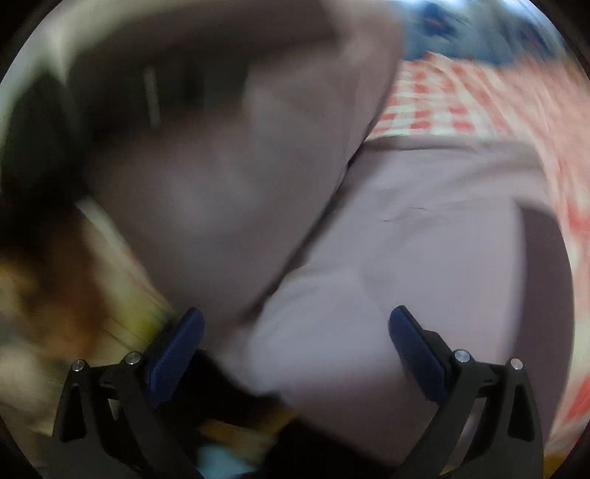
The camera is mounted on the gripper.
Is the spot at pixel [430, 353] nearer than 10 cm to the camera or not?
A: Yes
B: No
A
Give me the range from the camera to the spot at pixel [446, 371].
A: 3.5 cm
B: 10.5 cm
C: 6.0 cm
C
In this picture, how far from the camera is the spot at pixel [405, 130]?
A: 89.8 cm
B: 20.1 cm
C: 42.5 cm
C
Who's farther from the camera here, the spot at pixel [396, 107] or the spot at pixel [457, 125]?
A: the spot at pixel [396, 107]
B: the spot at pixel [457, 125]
A
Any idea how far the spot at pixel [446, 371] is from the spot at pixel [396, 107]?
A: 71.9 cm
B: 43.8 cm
A
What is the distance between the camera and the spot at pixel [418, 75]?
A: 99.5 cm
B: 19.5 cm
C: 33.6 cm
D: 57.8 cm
D
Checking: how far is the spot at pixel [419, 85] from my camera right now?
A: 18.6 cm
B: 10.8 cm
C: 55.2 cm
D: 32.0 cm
C
